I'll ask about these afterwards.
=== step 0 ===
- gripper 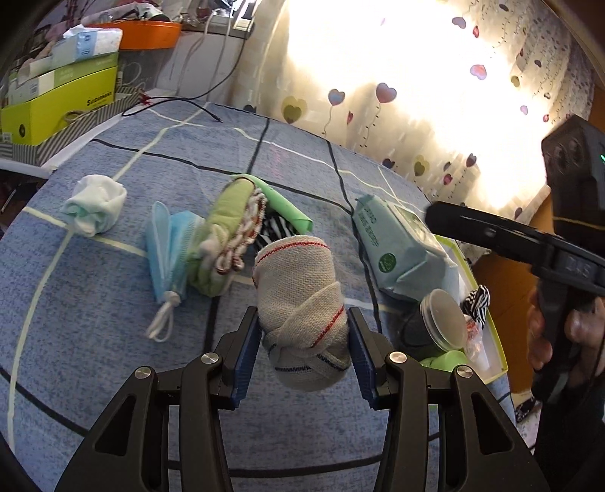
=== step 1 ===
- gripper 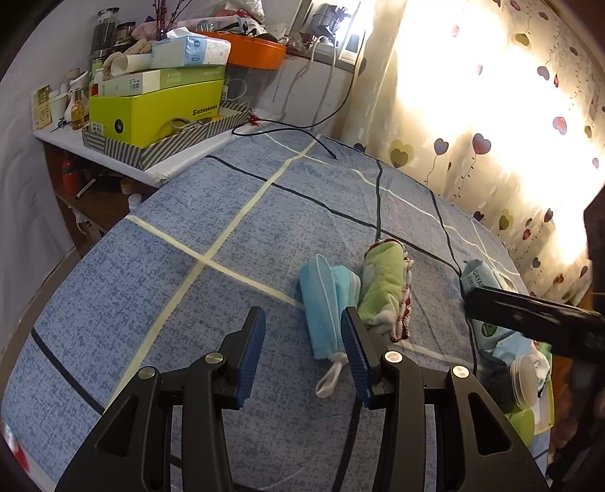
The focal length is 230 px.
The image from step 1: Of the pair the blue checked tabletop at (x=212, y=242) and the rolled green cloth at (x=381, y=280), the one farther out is the blue checked tabletop.
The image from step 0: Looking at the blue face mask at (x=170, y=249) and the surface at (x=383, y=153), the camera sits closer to the blue face mask at (x=170, y=249).
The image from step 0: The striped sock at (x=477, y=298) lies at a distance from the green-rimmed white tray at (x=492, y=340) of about 8.7cm.
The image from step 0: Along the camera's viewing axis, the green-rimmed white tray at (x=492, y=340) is 27.6cm out.
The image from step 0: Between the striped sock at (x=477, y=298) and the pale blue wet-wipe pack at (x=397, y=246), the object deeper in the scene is the striped sock.
